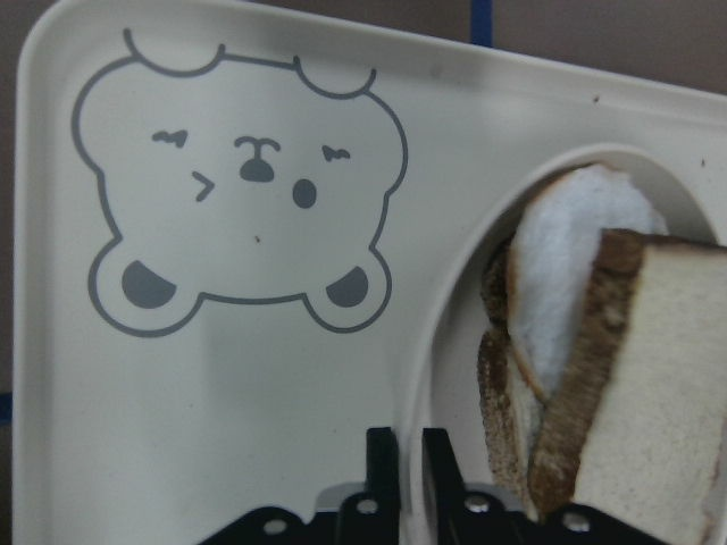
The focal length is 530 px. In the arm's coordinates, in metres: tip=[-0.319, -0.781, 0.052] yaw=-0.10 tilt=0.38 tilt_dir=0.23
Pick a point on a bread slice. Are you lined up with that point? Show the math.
Bread slice: pixel (629, 442)
Where the gripper would land: (355, 423)
Error right in the picture ≈ 0.074 m
Error up in the picture ≈ -0.001 m
Picture right, in the arm's axes = (cos(yaw), sin(yaw)) = (cos(-0.10), sin(-0.10)) = (0.995, -0.100)
Picture up, in the arm's axes = (-sin(yaw), cos(yaw)) = (0.100, 0.995)
Move = error right · picture right + error up · picture up = 0.074 · (0.995, -0.100) + (-0.001) · (0.100, 0.995) = (0.074, -0.008) m
Target = tip + move = (-0.319, -0.781) + (0.074, -0.008) = (-0.245, -0.789) m
Distance to move = √(0.074² + (-0.008)²) = 0.074 m
Lined up (within 0.02 m)? 0.074 ≥ 0.02, so no
